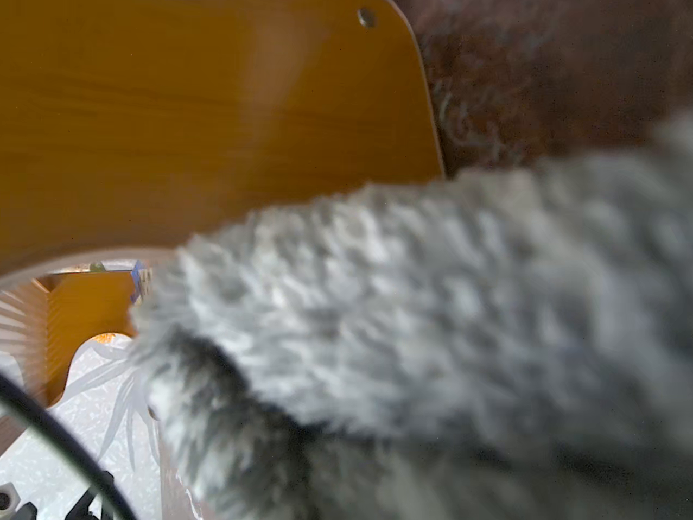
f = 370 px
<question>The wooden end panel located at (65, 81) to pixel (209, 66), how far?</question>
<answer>The wooden end panel located at (65, 81) and pixel (209, 66) are 1.2 inches apart.</answer>
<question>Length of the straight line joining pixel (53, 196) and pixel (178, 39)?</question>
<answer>The actual distance between pixel (53, 196) and pixel (178, 39) is close to 1.7 inches.</answer>
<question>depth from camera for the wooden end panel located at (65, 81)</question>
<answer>The camera depth at the wooden end panel located at (65, 81) is 2.5 inches.</answer>
